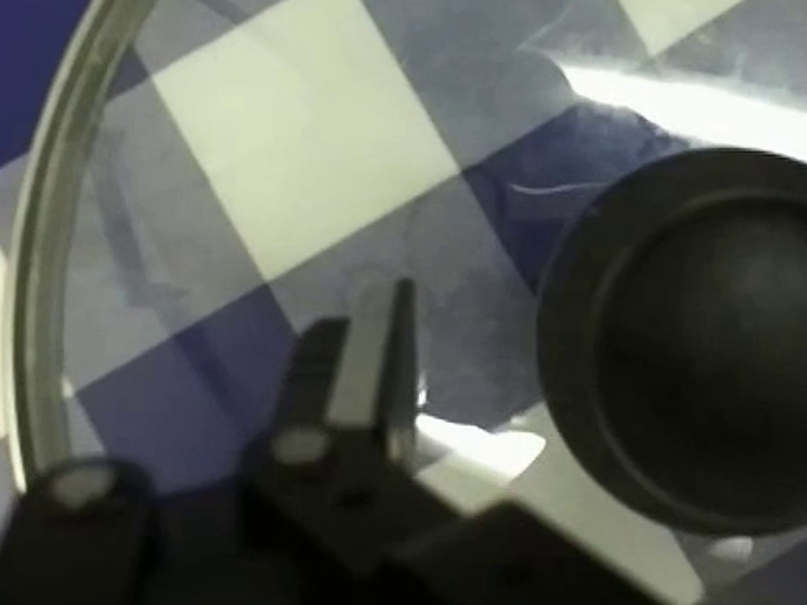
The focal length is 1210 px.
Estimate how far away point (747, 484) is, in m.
0.170
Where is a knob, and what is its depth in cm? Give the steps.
Location: (735, 344)
Edge pixels: (733, 148), (733, 536)
Apparent span = 536 - 148 = 388 px
Actual span: about 5.7 cm
Depth = focal length * actual span / apparent span = 1210 * 5.7 / 388 = 17.8 cm
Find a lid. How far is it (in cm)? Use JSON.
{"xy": [735, 254], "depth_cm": 16.5}
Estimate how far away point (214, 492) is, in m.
0.117
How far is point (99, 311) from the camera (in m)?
0.219
